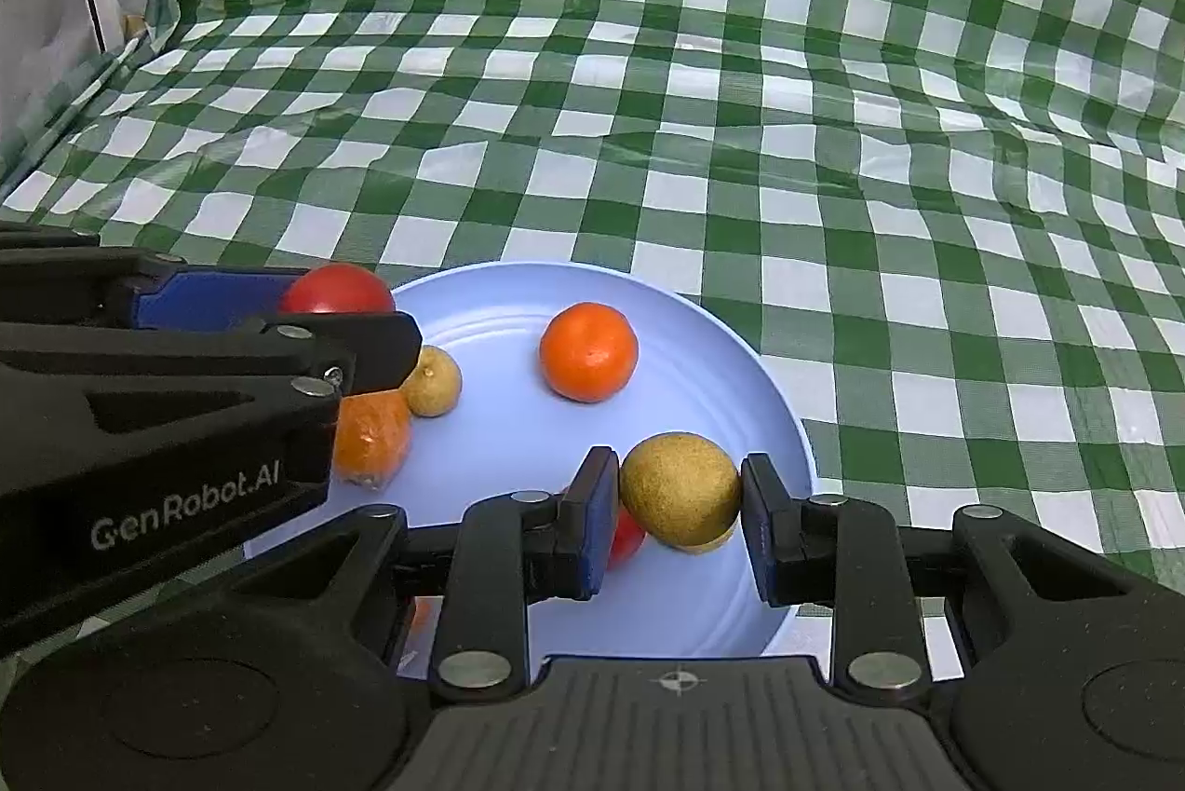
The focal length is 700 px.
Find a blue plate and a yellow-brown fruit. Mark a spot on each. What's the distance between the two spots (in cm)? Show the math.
Blue plate: pixel (734, 388), depth ≈ 26.6 cm
Yellow-brown fruit: pixel (680, 488), depth ≈ 13.4 cm
Difference across the image ≈ 2.1 cm
Depth difference = 26.6 - 13.4 = 13.2 cm
Straight-line distance = sqrt(difference across the image^2 + depth difference^2) = sqrt(2.1^2 + 13.2^2) = 13.4 cm
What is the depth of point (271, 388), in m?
0.087
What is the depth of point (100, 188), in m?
0.311
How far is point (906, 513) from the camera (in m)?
0.257
